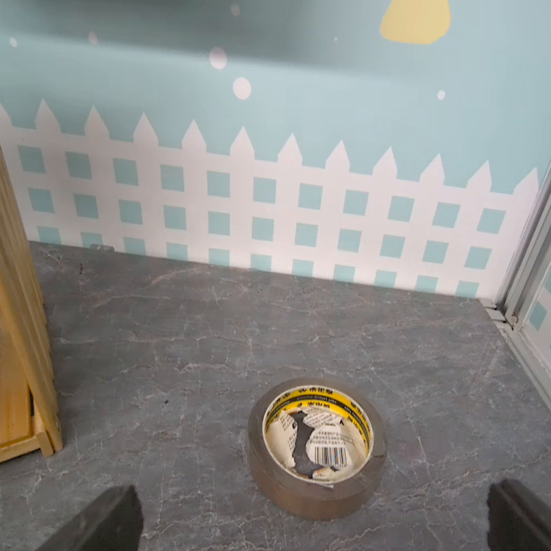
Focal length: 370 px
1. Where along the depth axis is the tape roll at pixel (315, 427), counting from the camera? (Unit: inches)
About 11 in
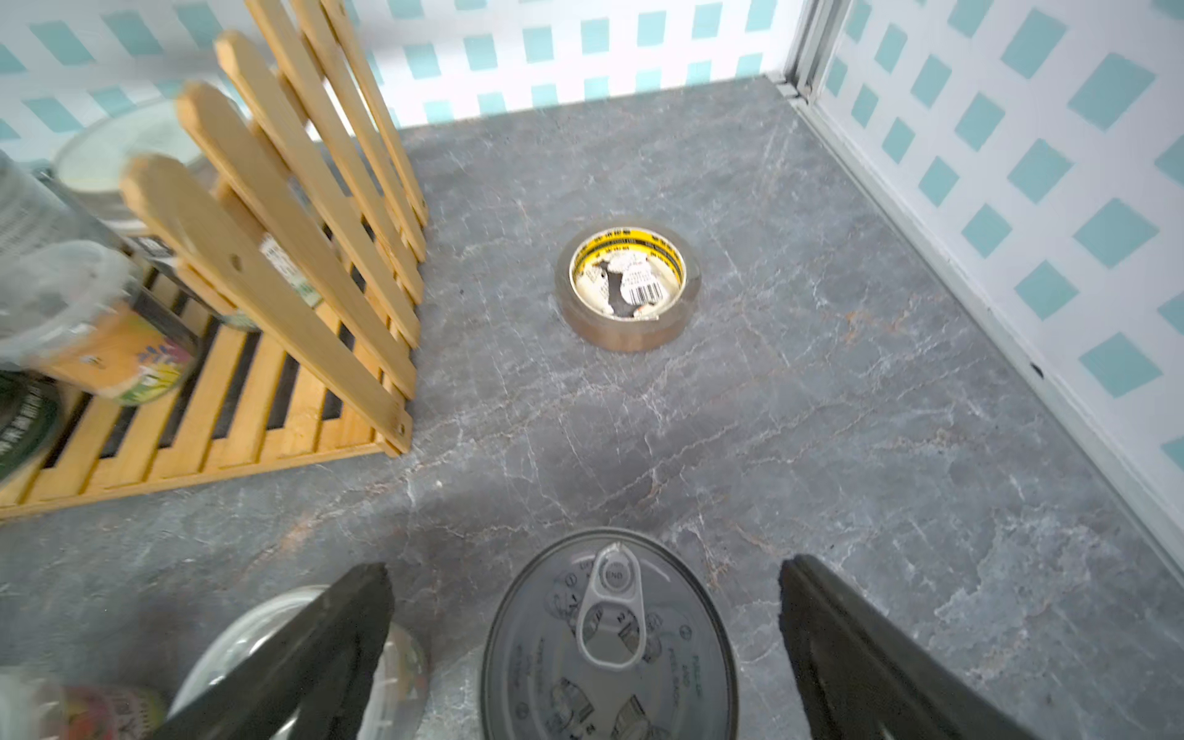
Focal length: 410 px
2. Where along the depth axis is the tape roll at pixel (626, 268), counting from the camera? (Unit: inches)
About 12 in
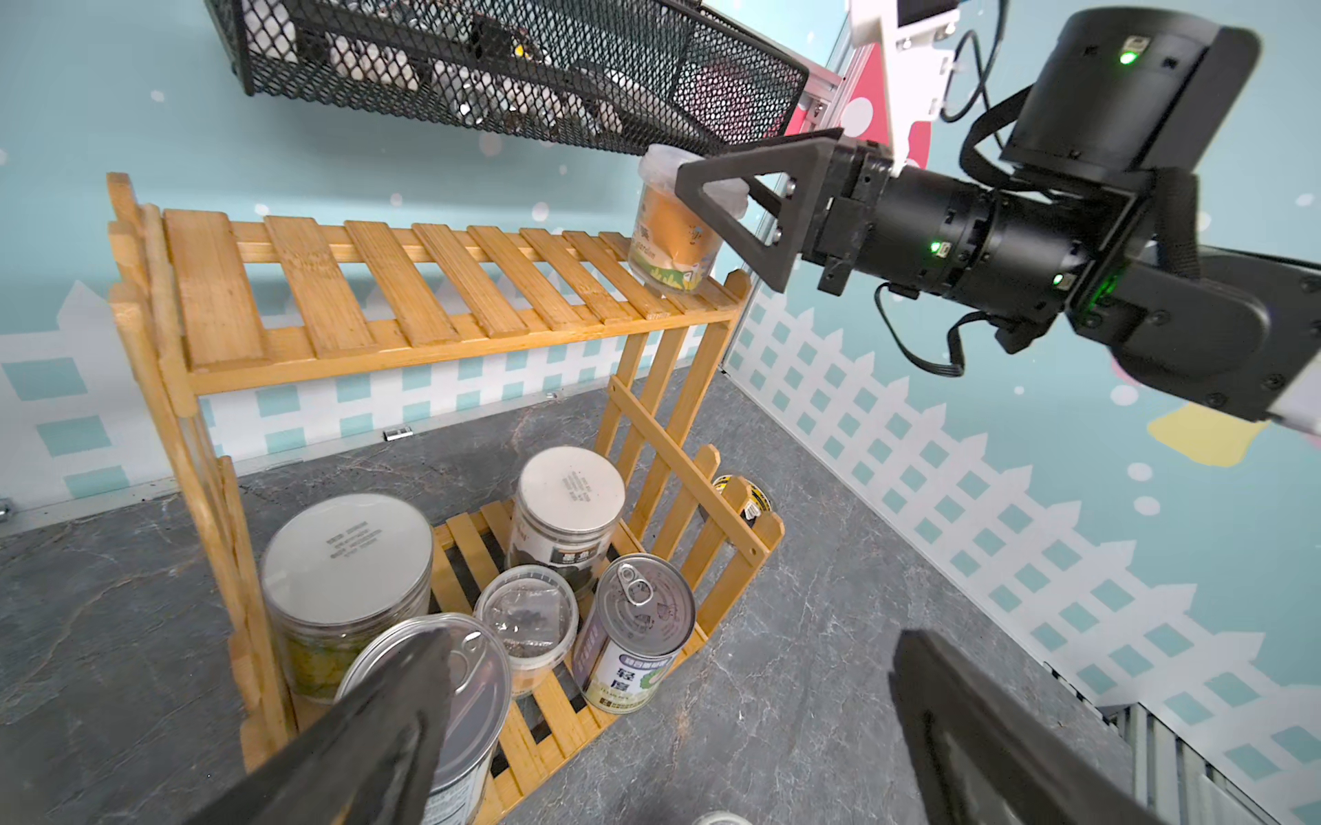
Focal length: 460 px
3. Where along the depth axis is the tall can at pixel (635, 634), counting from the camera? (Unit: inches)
About 12 in
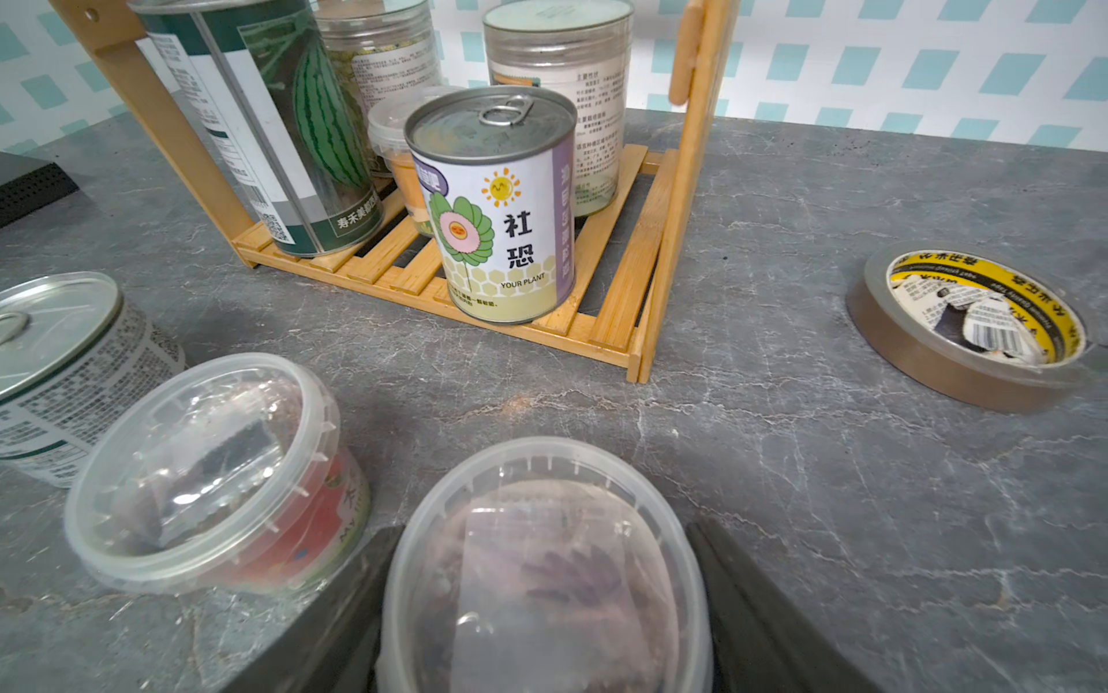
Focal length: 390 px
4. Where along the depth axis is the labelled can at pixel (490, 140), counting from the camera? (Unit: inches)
About 6 in
